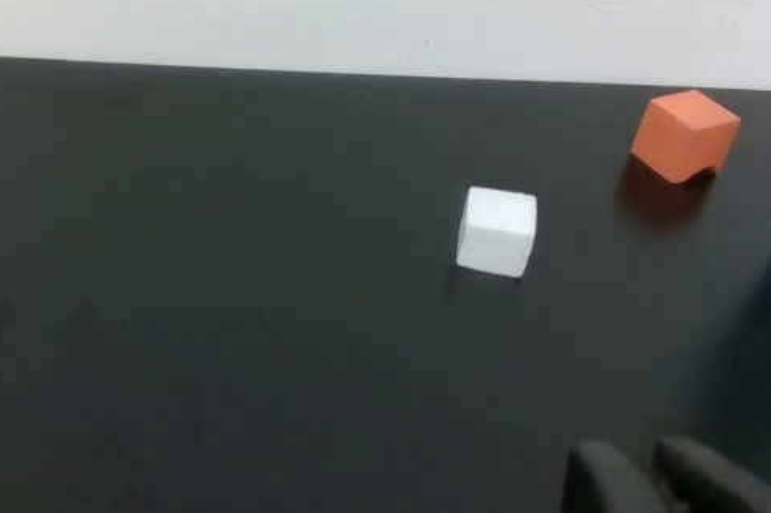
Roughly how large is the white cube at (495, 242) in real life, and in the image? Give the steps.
Actual size ≈ 4.1 cm
Edge pixels: (491, 271), (504, 192)
Size in pixels = √((504 - 491)² + (271 - 192)²) = 80 px
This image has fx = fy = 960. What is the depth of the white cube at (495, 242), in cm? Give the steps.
Depth = focal length × actual size / size in pixels = 960 × 4.1 / 80 = 49.2 cm
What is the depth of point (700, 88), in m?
0.656
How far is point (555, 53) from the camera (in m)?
0.636
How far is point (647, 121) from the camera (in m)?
0.563
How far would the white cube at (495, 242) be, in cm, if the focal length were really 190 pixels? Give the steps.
Depth = focal length × actual size / size in pixels = 190 × 4.1 / 80 = 9.7 cm
